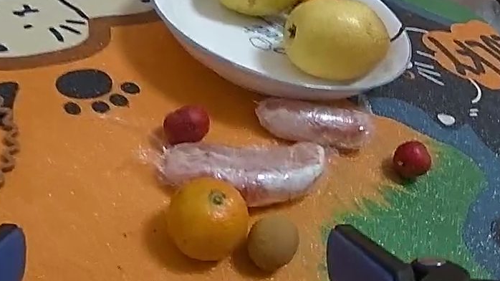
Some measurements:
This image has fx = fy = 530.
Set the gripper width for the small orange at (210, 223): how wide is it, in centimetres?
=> 3.9 centimetres wide.
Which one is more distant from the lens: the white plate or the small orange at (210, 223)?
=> Probably the white plate.
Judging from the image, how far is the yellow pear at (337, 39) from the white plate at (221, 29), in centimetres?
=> They're about 10.0 centimetres apart.
